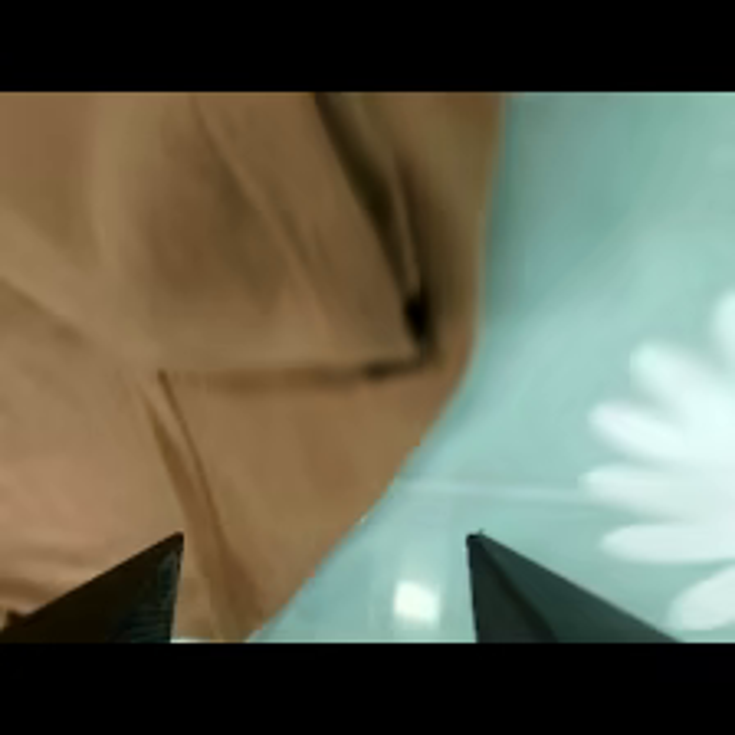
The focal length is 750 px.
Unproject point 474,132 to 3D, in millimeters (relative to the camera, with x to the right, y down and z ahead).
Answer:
(35, -63, 172)

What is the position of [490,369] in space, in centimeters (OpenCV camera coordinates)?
(4.7, -1.1, 20.6)

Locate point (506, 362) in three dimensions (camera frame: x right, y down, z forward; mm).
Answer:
(50, -12, 202)

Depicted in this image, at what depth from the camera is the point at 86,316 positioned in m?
0.270

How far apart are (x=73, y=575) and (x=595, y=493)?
0.944ft

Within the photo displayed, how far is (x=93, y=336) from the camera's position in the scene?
0.910 ft

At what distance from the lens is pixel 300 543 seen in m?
0.296

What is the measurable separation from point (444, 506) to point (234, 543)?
106 mm

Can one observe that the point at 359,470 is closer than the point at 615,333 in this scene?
No

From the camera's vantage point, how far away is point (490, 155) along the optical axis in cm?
17.4

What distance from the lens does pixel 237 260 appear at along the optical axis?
224 mm

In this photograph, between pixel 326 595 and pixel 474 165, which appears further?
pixel 326 595

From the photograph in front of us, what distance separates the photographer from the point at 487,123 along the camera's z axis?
0.557 ft

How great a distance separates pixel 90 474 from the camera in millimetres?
337

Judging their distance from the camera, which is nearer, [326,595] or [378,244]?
[378,244]

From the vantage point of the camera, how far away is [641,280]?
174 millimetres

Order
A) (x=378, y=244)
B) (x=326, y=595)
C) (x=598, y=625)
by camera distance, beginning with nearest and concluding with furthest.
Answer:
(x=598, y=625), (x=378, y=244), (x=326, y=595)

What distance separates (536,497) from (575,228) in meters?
0.086

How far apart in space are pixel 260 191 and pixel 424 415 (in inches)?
3.18

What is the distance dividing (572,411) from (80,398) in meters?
0.196

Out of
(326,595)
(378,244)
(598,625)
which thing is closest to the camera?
(598,625)

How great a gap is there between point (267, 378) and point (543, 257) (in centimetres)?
10.2

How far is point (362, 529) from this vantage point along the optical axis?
274mm
